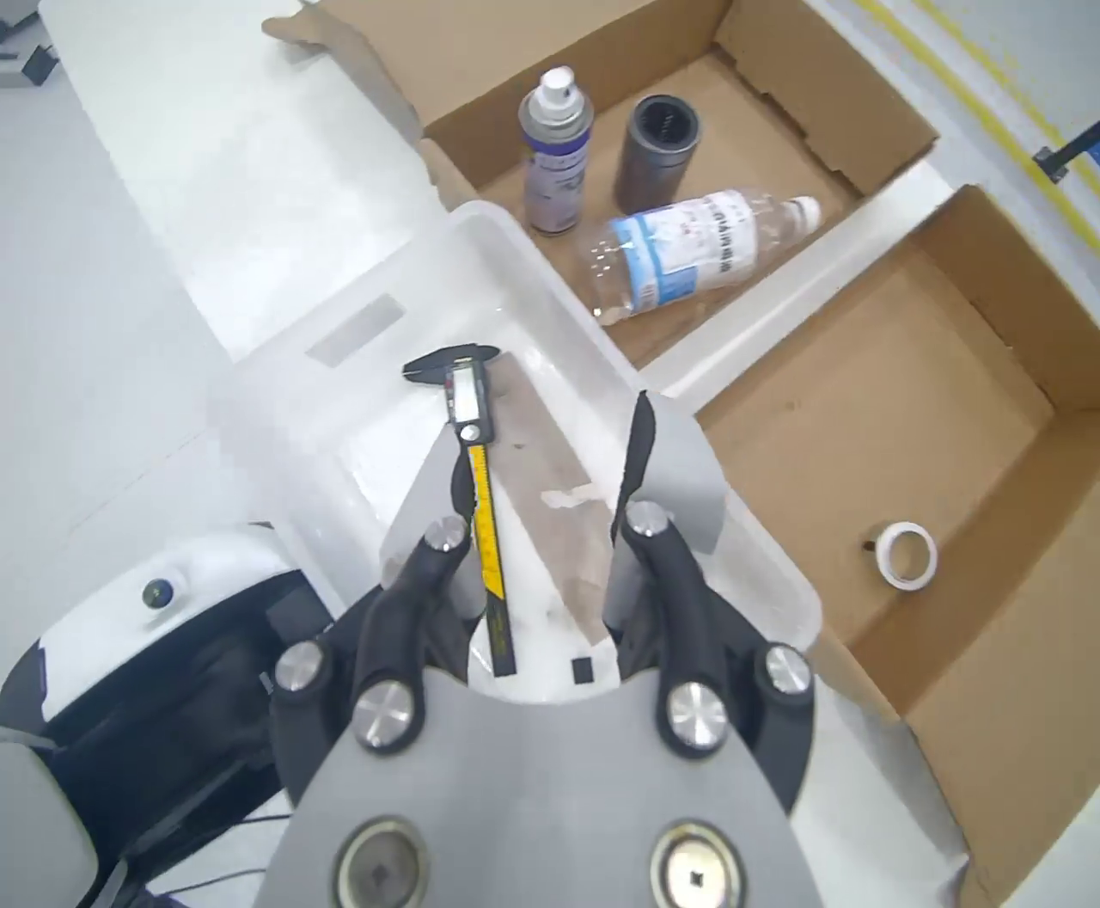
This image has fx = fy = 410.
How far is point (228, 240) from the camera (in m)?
0.325
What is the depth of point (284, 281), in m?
0.321
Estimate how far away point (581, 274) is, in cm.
27.2
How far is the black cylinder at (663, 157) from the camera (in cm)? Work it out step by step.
Physical size ≈ 4.8 cm
Endpoints: (621, 149), (689, 163)
Apparent size = √((689 − 621)² + (163 − 149)²) = 69 px
Distance from the camera = focal length × physical size / apparent size = 410 × 4.8 / 69 = 28.5 cm
